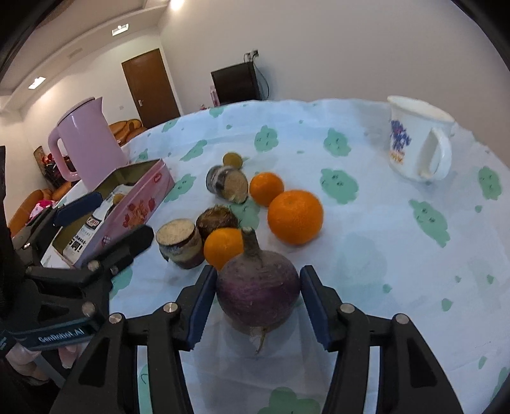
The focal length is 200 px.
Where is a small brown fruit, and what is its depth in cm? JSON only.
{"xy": [232, 158], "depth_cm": 26.7}
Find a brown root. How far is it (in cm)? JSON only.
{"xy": [217, 220], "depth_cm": 17.4}
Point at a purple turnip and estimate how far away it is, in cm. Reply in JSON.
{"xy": [259, 290], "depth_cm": 9.5}
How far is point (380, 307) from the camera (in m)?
0.109
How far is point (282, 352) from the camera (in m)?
0.104
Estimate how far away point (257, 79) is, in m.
1.439
